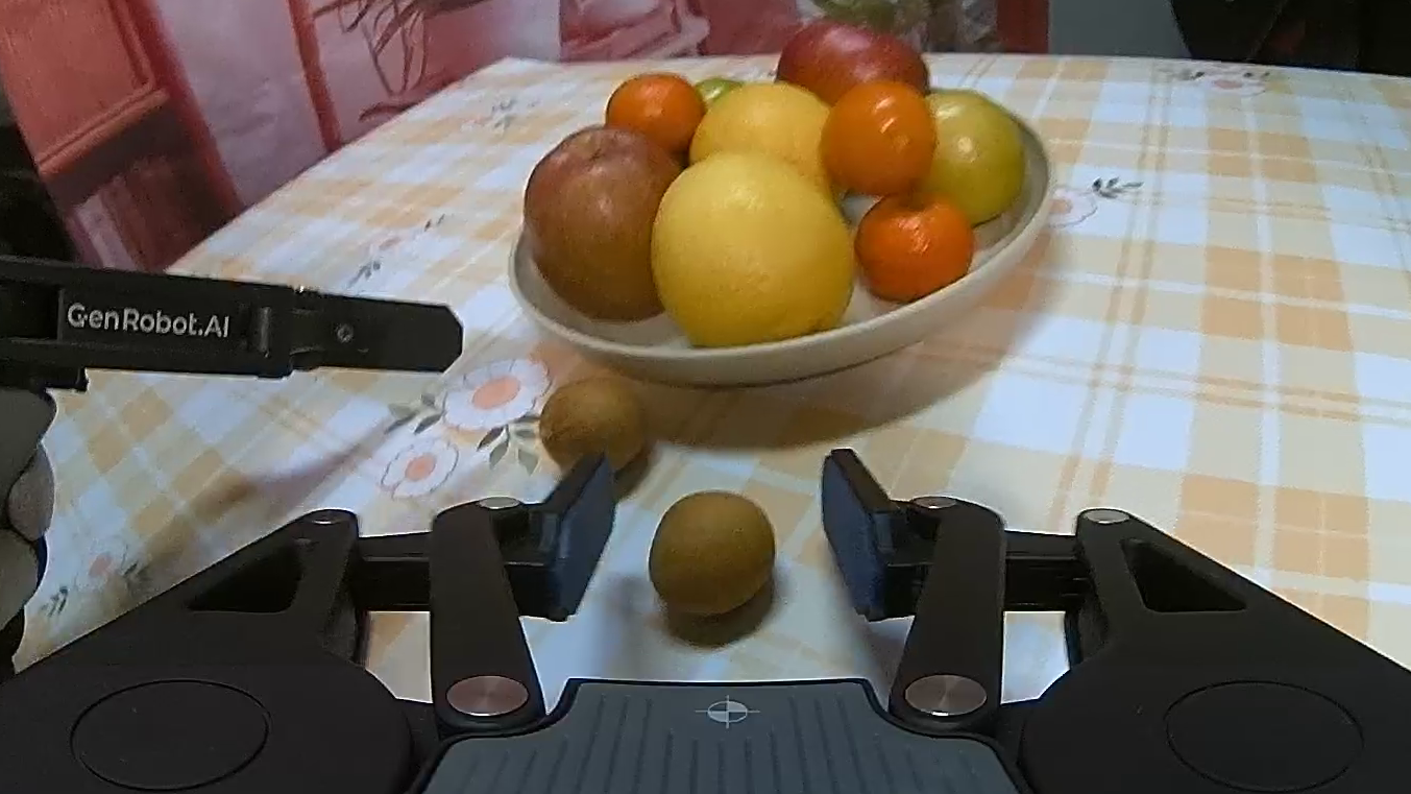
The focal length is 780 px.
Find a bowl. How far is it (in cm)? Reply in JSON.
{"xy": [901, 326], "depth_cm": 19.6}
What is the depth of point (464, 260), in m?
0.35
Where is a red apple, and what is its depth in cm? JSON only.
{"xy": [826, 56], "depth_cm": 28.9}
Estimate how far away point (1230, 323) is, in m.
0.19
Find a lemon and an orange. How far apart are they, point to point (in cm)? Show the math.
Lemon: at (751, 249), depth ≈ 20.1 cm
Orange: at (878, 131), depth ≈ 22.2 cm
Gap in the image plane ≈ 5.2 cm
Depth gap = 22.2 - 20.1 = 2.1 cm
Total distance = sqrt(gap in the image plane^2 + depth gap^2) = sqrt(5.2^2 + 2.1^2) = 5.6 cm
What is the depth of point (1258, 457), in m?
0.15
